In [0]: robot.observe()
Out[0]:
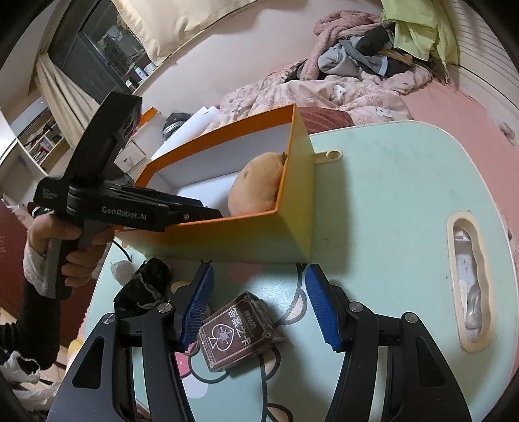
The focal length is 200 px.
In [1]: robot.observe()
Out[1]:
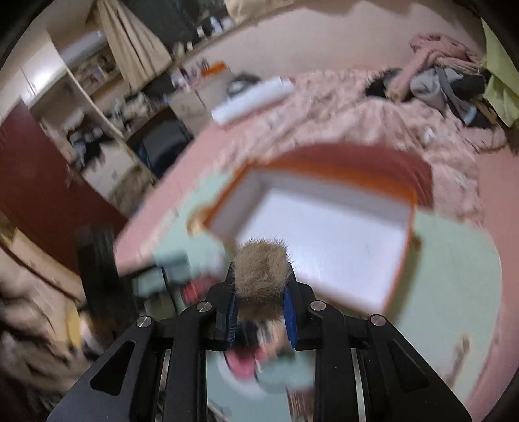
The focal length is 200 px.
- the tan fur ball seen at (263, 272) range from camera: 103 mm
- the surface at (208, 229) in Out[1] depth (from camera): 268 mm
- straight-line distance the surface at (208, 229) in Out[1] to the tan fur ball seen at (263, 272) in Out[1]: 181 mm
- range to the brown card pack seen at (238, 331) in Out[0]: 115 mm
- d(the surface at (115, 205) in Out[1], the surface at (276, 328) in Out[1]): 2027 mm
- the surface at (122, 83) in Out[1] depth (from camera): 1476 mm
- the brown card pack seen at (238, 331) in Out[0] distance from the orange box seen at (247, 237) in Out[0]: 63 mm
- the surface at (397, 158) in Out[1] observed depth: 266 mm
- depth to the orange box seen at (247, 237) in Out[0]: 126 mm
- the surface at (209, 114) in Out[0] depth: 1037 mm
